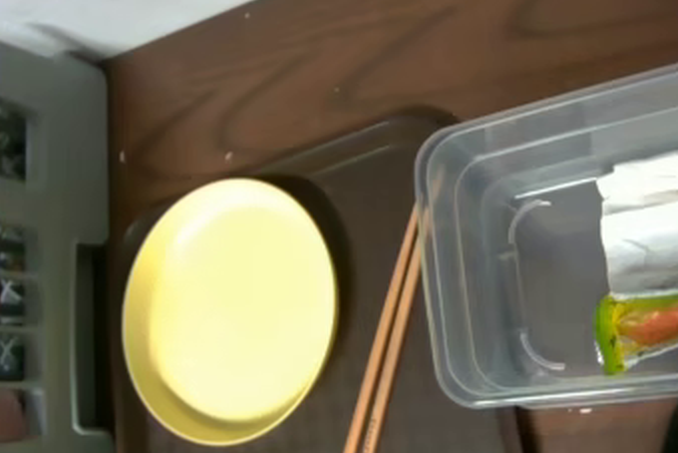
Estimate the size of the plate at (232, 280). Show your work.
Physical span: about 18.9 cm
Opposite edges: (229, 180), (229, 444)
Span in the image = 444 - 180 = 264 px
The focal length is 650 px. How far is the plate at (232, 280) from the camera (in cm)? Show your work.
Depth = focal length * physical span / span in the image = 650 * 18.9 / 264 = 46.5 cm
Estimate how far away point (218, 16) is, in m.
0.52
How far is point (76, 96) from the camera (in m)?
0.54
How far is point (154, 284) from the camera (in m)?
0.50
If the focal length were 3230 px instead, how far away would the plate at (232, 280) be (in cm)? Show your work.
Depth = focal length * physical span / span in the image = 3230 * 18.9 / 264 = 231.2 cm
